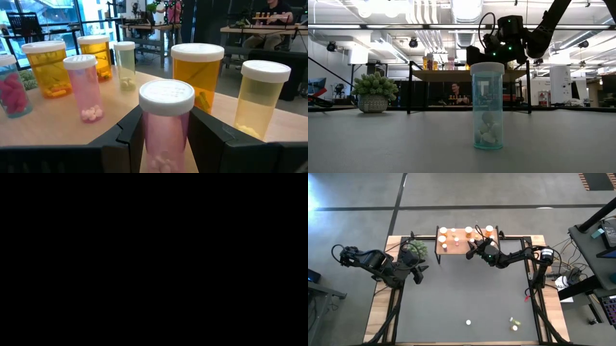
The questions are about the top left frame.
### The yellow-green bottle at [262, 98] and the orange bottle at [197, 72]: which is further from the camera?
the orange bottle

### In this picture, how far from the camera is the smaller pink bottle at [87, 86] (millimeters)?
140 mm

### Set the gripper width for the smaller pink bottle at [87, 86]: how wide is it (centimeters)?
2.3 cm

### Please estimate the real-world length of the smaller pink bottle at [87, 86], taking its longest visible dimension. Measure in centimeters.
6.5 cm

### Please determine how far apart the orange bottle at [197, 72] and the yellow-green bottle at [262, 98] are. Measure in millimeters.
48 mm

